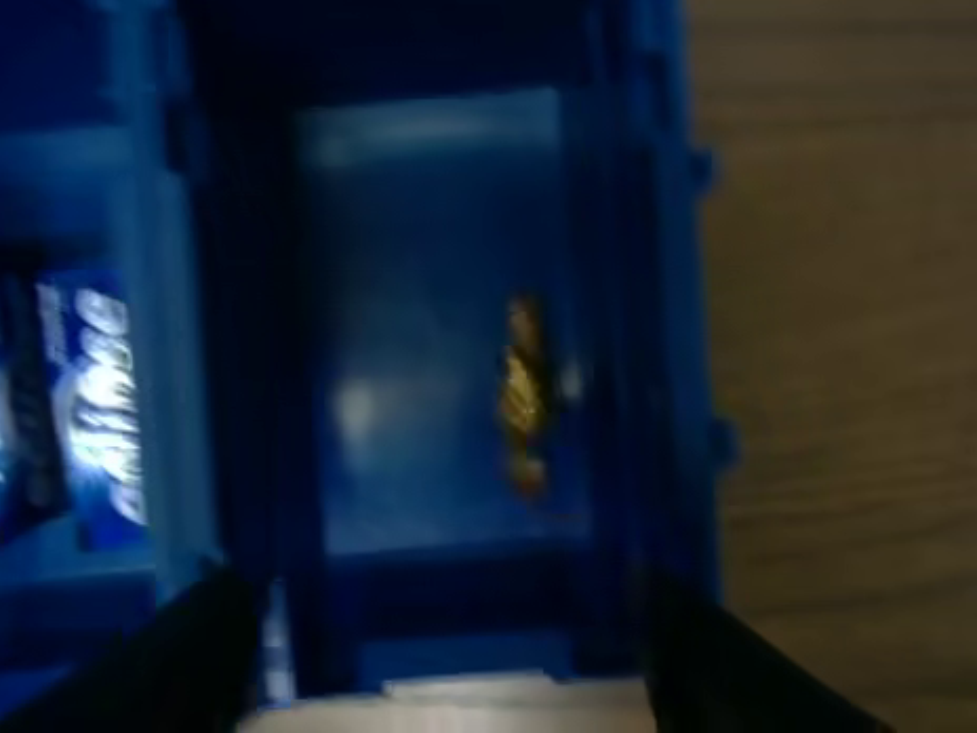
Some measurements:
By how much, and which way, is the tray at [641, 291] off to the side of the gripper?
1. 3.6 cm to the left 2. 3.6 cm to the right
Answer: 2
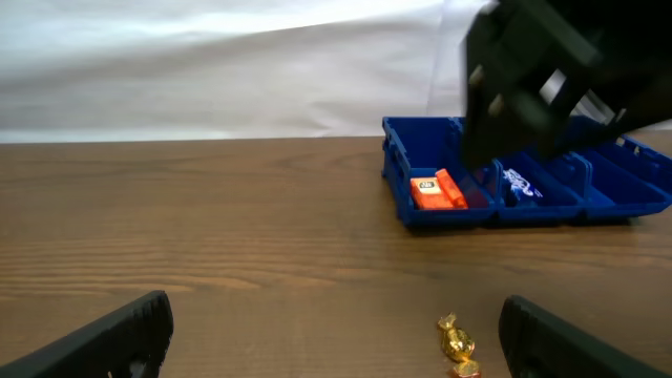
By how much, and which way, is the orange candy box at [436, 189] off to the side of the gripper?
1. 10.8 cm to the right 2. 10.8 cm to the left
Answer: 1
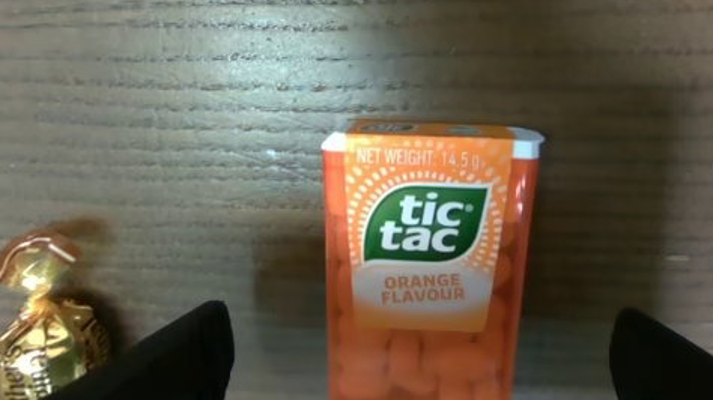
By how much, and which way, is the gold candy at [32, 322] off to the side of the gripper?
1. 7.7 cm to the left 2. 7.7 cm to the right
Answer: 1
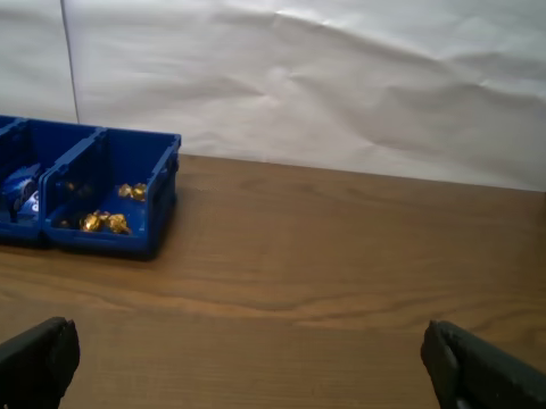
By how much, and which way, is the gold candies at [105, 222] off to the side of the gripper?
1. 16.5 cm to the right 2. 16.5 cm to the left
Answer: 2
